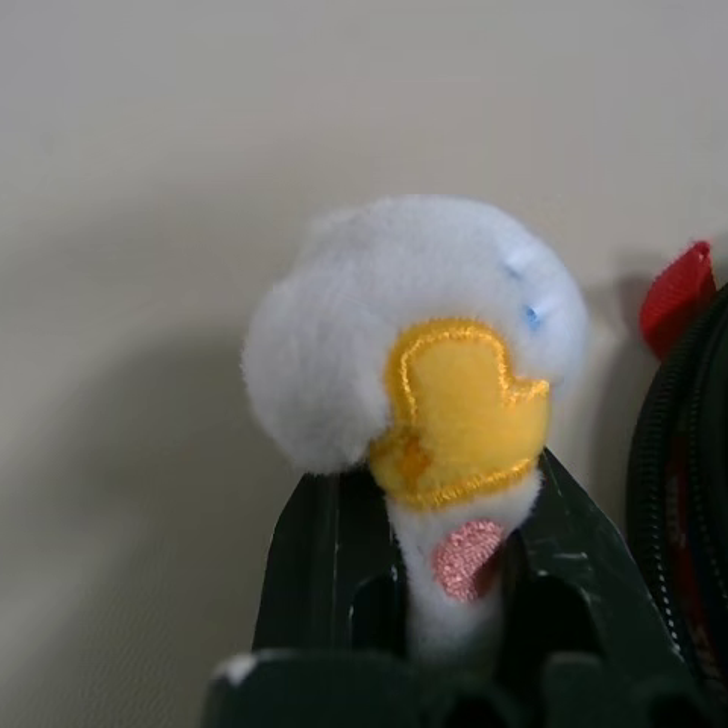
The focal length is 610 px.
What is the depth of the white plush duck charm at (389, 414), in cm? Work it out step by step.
Real span ≈ 3.4 cm
Opposite edges: (245, 372), (537, 458)
Span in pixels = sqrt((537 - 245)^2 + (458 - 372)^2) = 304 px
Depth = focal length * real span / span in pixels = 610 * 3.4 / 304 = 6.8 cm
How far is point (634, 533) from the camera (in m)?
0.11
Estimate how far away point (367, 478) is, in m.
0.07
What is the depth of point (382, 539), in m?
0.06
